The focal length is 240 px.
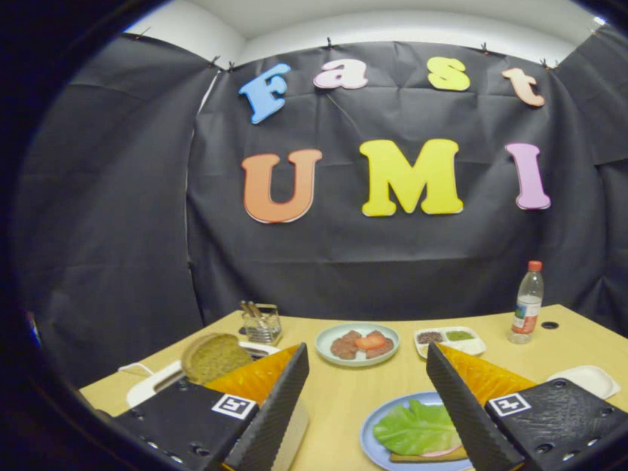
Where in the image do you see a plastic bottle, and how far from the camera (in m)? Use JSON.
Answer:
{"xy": [526, 301], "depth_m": 0.360}

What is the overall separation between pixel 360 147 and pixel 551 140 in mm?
809

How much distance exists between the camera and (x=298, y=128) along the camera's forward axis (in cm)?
88.3

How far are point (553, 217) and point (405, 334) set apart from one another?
2.525 feet

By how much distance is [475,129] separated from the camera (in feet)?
2.245

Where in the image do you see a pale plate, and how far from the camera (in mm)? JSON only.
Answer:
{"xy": [356, 343], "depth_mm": 516}

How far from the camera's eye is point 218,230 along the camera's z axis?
90.0cm

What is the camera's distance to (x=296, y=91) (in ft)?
2.877

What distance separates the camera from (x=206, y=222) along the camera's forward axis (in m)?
0.899

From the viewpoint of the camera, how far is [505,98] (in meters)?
0.602

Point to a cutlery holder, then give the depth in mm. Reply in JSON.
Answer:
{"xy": [261, 323], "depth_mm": 541}

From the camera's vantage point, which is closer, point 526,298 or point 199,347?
point 199,347

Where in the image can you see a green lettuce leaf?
[415, 428]

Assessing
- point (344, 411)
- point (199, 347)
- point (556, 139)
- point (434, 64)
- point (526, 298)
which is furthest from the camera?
point (434, 64)

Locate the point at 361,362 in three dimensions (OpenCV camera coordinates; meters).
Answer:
(0.080, 0.296, 0.421)

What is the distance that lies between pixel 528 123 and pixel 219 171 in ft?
4.228

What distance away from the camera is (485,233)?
68.6 centimetres

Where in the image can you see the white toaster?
[150,386]

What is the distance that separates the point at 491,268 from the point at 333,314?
610 millimetres

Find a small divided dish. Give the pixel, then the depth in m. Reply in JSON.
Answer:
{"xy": [449, 339], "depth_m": 0.463}

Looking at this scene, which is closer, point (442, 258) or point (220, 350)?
point (220, 350)

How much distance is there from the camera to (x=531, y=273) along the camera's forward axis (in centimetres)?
36.2

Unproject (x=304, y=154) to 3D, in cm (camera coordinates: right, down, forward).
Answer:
(-4.8, -35.0, 87.5)
